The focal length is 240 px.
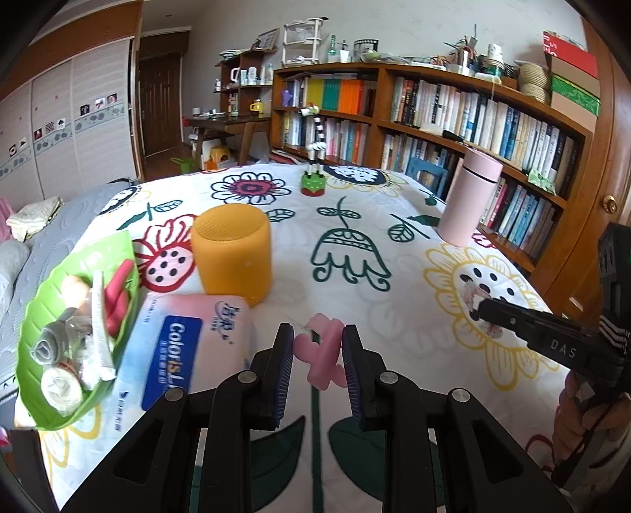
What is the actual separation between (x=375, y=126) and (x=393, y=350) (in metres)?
0.941

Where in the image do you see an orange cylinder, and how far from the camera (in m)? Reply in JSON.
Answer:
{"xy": [233, 253], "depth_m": 0.174}

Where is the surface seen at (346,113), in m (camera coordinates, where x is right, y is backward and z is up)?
(0.140, -0.958, 0.717)

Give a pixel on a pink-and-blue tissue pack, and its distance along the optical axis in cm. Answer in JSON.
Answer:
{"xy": [185, 351], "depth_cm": 13.1}

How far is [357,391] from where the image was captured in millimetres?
76

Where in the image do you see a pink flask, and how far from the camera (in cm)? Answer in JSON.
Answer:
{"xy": [469, 197], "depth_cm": 30.3}

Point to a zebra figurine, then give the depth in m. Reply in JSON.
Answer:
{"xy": [314, 166], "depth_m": 0.403}

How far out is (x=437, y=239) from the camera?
360 millimetres

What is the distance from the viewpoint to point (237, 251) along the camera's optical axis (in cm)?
17.4

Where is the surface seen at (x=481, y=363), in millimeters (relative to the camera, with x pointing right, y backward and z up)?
(172, -195, -100)

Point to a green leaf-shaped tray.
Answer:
(40,316)

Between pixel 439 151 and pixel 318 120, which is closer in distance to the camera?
pixel 318 120

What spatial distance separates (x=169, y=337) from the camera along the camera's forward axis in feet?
0.443

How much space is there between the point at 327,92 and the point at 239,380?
1.375 metres

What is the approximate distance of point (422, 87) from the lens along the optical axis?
0.683 m

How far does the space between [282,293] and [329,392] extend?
0.110m

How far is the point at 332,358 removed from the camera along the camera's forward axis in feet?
0.387

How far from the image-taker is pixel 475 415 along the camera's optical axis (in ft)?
0.166

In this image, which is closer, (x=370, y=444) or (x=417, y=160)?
(x=370, y=444)

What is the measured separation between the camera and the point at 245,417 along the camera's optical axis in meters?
0.060

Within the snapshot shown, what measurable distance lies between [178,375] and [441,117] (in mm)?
1010

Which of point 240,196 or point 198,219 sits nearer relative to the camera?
point 198,219
